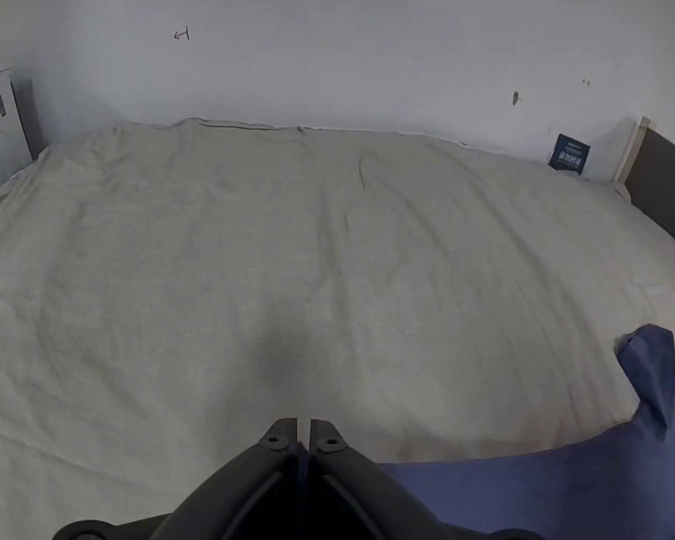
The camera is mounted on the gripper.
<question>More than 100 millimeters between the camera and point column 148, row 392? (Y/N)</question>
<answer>Y.</answer>
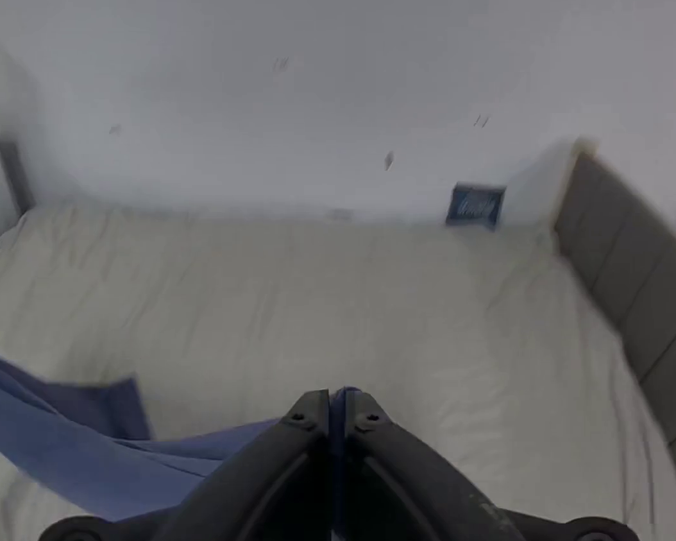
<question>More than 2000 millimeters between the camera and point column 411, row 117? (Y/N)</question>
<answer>N.</answer>
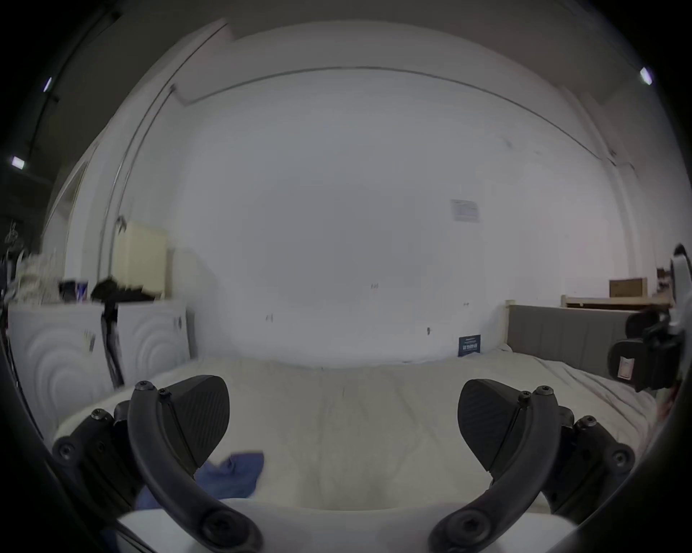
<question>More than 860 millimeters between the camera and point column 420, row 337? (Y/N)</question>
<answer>Y.</answer>
